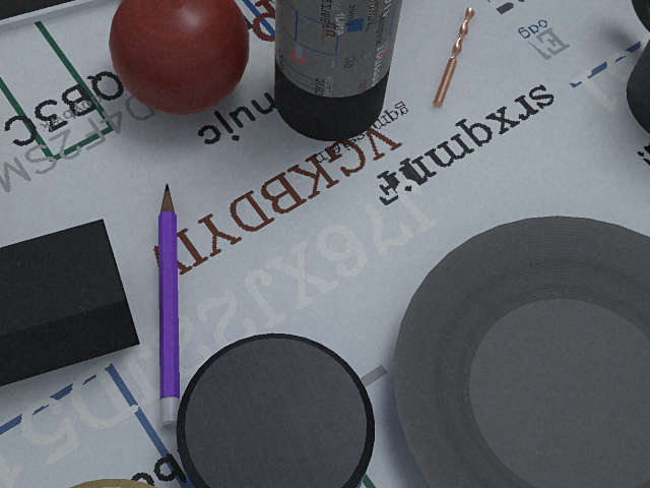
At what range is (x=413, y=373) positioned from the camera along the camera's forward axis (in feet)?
1.480

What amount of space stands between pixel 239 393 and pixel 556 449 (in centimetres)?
14.7

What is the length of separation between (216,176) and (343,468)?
0.576 ft

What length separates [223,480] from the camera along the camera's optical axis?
406mm

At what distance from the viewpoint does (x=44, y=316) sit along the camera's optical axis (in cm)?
41.6

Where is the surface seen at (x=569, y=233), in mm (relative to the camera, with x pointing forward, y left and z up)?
(488, -120, 5)

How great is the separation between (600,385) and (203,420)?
187 mm

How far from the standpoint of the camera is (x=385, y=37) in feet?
1.523

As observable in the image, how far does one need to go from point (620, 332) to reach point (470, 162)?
117 millimetres

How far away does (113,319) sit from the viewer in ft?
1.423

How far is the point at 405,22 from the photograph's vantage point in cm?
56.6

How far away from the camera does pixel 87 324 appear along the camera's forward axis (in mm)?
429

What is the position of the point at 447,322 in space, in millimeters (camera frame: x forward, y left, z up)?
(469, -58, -37)

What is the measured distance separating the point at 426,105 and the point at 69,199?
19.7 cm

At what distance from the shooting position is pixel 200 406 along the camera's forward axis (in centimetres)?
42.0

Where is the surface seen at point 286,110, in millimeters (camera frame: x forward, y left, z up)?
(519, 20, 70)

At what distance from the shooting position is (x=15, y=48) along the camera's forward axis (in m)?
0.543

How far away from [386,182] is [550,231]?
87 mm
